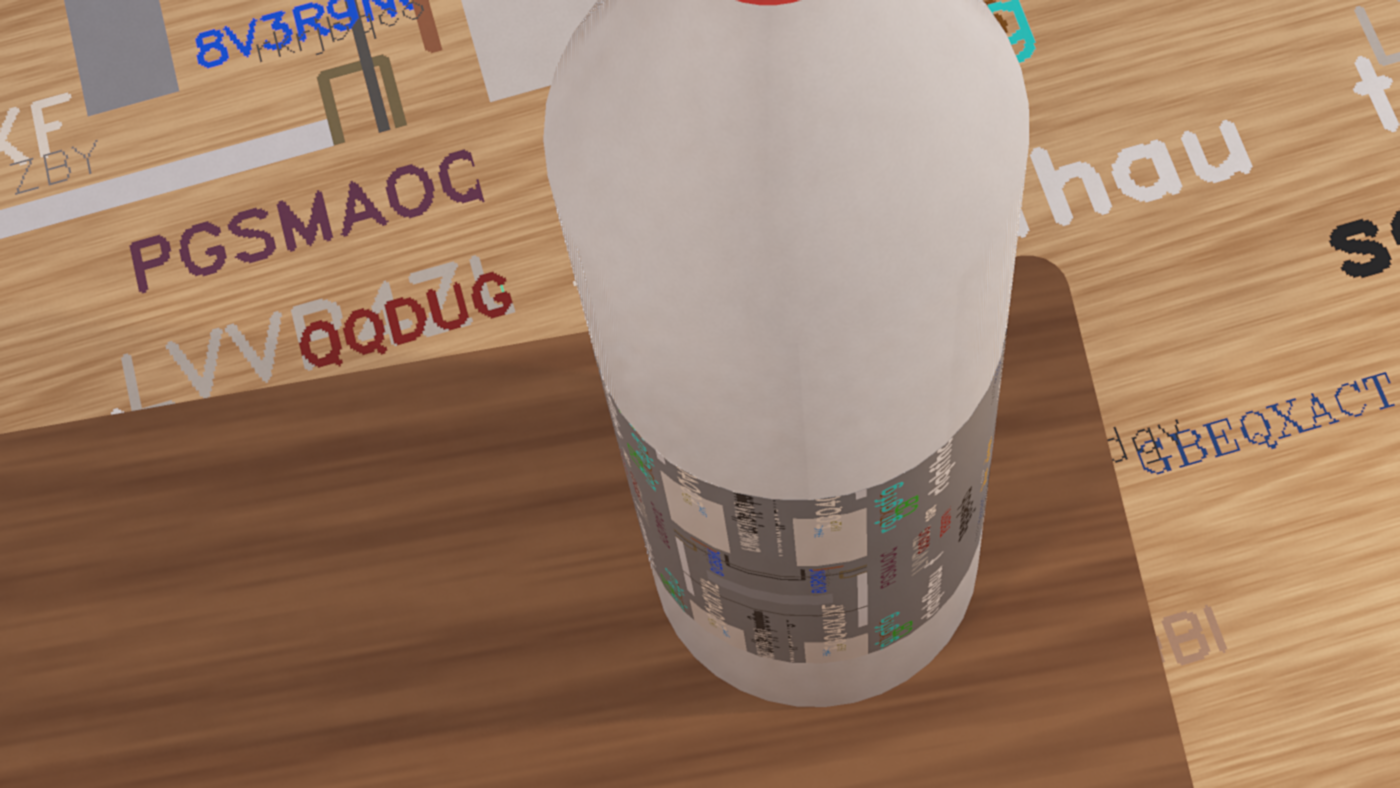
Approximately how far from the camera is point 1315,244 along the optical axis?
0.672 metres

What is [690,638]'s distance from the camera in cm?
62.1

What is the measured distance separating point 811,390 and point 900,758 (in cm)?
21.2

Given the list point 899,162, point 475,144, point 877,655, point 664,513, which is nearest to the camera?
point 899,162

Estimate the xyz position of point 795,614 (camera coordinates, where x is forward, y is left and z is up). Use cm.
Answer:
(55.6, -2.2, -5.1)

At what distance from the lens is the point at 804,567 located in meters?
0.525

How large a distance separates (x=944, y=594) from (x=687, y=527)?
90 mm

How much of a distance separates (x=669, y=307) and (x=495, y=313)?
0.269m

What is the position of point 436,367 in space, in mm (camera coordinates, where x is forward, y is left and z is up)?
(675, 74, 7)

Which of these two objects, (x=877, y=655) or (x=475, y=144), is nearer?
(x=877, y=655)

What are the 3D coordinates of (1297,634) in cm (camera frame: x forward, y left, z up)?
(62.8, -15.7, -6.3)

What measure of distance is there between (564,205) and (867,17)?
0.238 ft

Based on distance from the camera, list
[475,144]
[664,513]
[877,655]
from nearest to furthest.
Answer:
[664,513] < [877,655] < [475,144]

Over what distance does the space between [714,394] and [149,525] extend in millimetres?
271

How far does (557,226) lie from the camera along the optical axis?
69.0 centimetres

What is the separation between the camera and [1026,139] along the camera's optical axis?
0.427 metres

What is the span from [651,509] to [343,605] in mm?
141

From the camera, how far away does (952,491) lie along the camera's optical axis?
52.2 centimetres

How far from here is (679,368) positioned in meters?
0.438

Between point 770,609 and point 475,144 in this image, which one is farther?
point 475,144

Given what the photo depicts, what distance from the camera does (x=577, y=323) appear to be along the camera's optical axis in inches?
26.68

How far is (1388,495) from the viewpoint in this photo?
2.104 ft
